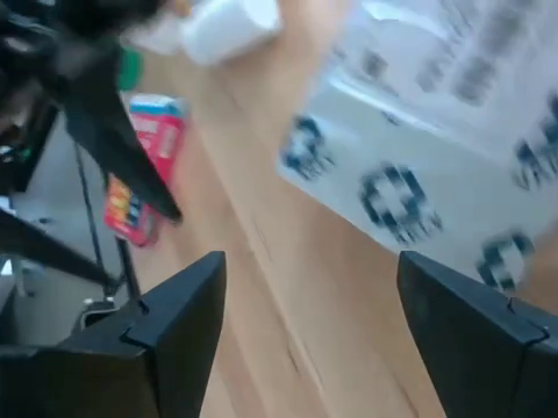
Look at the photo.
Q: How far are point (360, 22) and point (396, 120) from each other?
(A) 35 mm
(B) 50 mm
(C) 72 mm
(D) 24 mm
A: B
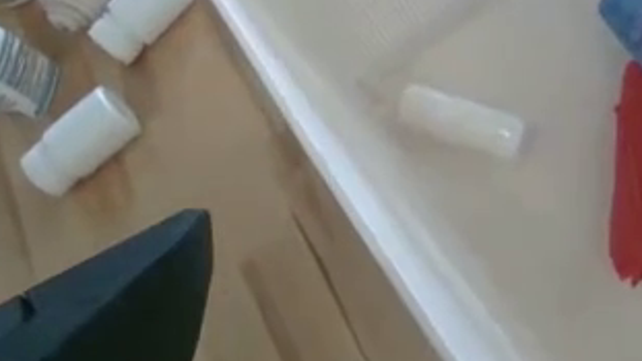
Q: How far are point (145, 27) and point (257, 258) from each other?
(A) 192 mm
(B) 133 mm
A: A
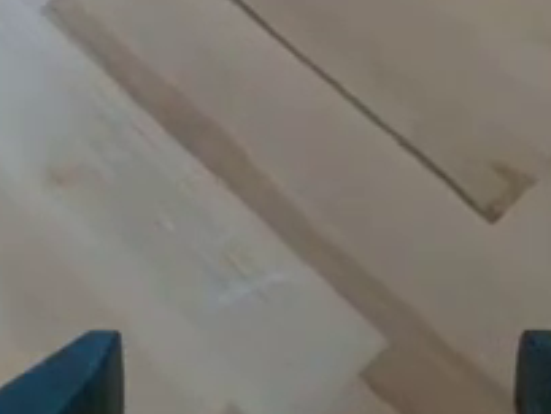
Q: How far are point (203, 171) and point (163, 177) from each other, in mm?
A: 13 mm.
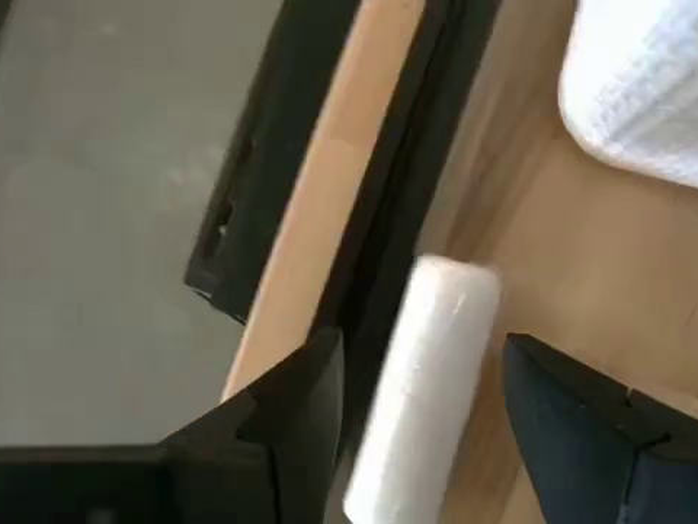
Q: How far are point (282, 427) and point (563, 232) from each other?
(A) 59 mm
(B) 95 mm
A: B
